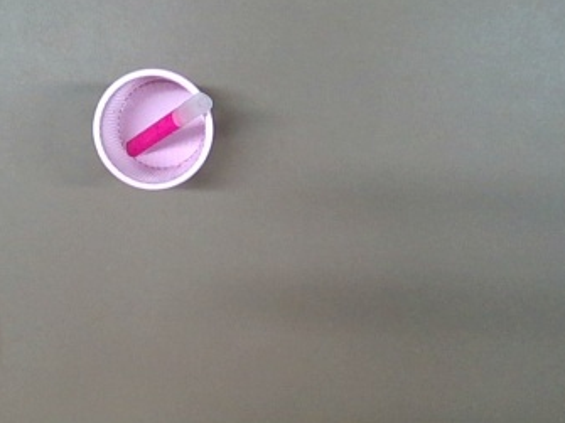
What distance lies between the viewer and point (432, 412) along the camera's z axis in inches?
25.78

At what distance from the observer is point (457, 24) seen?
59.3cm

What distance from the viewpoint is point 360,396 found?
64.4 centimetres

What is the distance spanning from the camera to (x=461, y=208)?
62.3 cm

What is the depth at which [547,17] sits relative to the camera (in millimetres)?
601

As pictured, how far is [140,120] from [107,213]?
9.0 cm

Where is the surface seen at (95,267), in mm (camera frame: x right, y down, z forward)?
(-175, 52, 592)

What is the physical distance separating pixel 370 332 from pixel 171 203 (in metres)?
0.225

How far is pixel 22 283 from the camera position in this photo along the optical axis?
23.08 inches

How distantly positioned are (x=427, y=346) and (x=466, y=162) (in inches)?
6.94

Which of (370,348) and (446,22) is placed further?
(370,348)

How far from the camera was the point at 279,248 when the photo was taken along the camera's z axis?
0.609 m

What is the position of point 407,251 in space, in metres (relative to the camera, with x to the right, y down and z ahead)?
(0.113, 0.038, 0.624)

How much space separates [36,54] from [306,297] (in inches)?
12.93

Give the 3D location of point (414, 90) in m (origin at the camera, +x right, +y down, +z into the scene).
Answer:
(0.113, -0.106, 0.599)

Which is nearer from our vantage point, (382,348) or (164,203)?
(164,203)

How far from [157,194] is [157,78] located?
0.416 ft

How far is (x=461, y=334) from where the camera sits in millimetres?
644

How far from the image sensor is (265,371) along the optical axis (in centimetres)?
62.8

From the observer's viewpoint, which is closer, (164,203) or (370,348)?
(164,203)

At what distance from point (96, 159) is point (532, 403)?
0.479m
